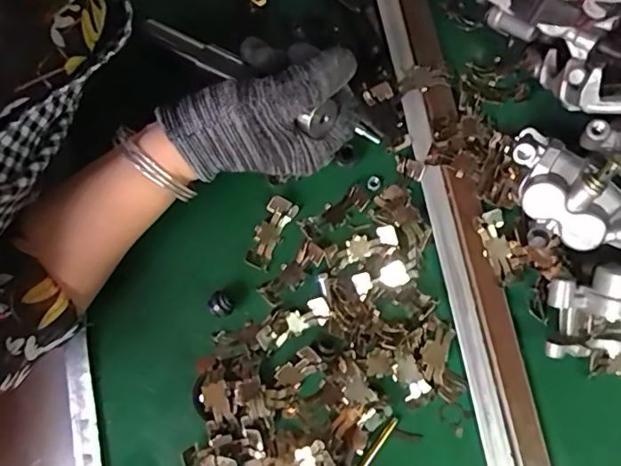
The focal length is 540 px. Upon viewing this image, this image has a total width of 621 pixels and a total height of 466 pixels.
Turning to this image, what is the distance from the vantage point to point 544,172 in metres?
0.365

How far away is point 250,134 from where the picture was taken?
0.308m

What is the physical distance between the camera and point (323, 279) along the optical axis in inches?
15.12

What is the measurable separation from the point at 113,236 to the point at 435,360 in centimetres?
22.8

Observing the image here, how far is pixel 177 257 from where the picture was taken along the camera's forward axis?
1.281 ft

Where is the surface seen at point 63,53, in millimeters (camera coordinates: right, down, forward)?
(-118, -86, 260)

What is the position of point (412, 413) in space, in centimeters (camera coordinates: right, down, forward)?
(7.0, 12.4, 37.2)

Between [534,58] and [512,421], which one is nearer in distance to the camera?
[512,421]

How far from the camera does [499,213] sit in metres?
0.385

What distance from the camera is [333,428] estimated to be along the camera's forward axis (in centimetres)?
36.5

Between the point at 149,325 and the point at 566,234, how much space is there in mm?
290

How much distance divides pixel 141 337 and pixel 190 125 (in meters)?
0.159

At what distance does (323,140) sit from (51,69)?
150mm

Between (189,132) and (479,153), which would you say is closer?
(189,132)

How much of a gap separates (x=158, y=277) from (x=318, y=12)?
23.5cm

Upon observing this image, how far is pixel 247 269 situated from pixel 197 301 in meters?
0.042

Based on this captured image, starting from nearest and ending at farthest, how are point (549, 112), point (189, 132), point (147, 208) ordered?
point (189, 132) → point (147, 208) → point (549, 112)

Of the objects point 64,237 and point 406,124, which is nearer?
point 64,237

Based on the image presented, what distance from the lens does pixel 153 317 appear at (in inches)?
15.02

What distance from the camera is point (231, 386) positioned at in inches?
14.55

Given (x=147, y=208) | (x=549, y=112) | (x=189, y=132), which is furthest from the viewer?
(x=549, y=112)

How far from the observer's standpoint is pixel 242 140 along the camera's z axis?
31.1 cm

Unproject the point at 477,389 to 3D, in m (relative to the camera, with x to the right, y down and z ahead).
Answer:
(0.115, 0.108, 0.374)
